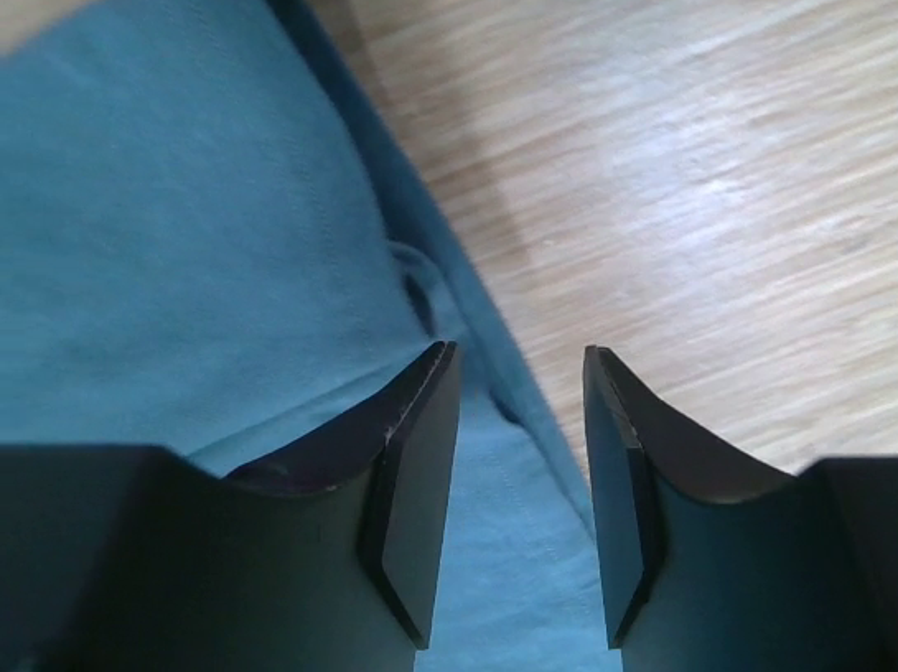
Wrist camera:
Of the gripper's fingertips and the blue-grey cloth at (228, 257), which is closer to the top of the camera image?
the blue-grey cloth at (228, 257)
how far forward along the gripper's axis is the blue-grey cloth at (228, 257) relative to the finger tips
23 millimeters
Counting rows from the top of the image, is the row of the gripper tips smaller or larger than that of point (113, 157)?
larger
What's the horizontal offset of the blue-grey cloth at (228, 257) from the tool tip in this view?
left: 71 millimeters
